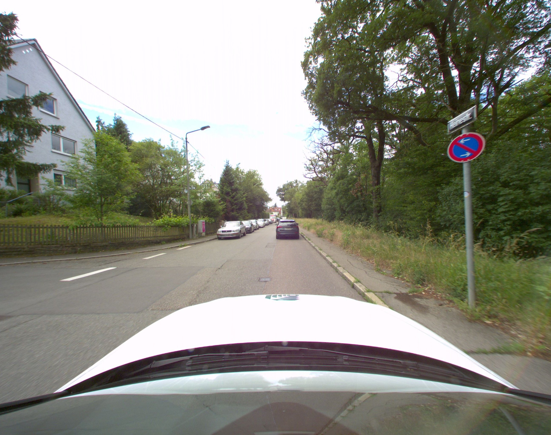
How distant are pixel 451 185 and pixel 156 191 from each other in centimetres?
2032

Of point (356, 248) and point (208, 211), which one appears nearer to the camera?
point (356, 248)

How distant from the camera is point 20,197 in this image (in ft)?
42.2

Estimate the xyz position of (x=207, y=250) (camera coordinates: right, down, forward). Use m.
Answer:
(-3.55, 1.68, 10.16)

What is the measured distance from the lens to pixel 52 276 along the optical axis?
5.57 meters

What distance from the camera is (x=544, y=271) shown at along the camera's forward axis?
3664 mm

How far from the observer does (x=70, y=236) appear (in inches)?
349

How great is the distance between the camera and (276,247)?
36.1 feet

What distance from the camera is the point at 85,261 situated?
7566 mm

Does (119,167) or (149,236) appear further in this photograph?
(149,236)

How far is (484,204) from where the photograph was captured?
727 cm

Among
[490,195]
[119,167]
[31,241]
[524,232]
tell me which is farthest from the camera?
[119,167]

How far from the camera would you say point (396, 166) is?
436 inches

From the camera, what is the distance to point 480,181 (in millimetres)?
8022

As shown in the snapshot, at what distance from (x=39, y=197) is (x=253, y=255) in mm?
13815

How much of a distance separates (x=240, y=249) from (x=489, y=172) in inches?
407

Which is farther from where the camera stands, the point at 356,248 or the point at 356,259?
the point at 356,248

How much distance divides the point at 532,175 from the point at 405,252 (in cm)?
531

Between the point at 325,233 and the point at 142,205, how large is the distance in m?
18.5

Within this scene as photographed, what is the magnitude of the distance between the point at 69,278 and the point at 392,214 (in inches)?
741

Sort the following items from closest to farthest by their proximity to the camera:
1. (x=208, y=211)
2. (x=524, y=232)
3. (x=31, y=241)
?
(x=524, y=232)
(x=31, y=241)
(x=208, y=211)

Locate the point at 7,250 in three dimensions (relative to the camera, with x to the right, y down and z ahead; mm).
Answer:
(-10137, 1250, 7686)

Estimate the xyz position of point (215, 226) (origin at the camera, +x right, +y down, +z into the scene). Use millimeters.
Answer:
(-6638, 1053, 21481)
